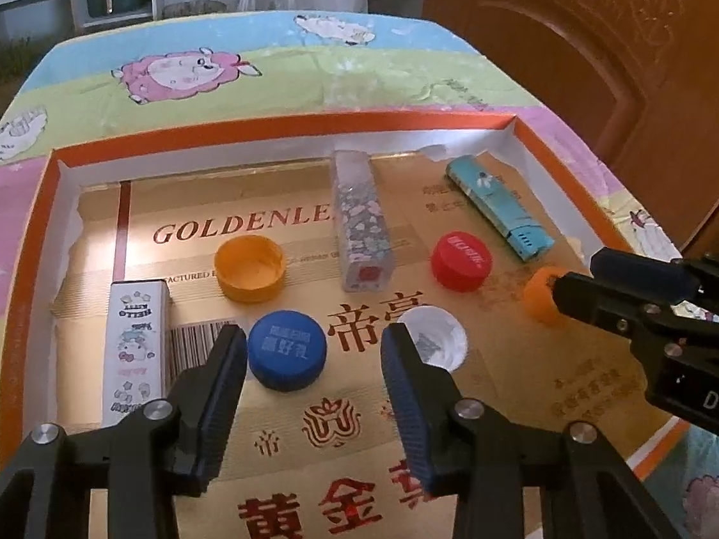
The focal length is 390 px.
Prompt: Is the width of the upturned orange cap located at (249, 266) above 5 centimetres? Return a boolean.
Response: false

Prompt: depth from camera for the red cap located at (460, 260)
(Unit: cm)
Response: approximately 17.3 centimetres

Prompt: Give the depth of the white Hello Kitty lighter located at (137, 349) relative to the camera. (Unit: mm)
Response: approximately 128 millimetres

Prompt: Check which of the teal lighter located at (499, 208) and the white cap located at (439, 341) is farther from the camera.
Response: the teal lighter

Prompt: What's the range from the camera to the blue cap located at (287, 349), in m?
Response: approximately 0.135 metres

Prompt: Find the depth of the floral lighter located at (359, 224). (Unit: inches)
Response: approximately 6.7 inches

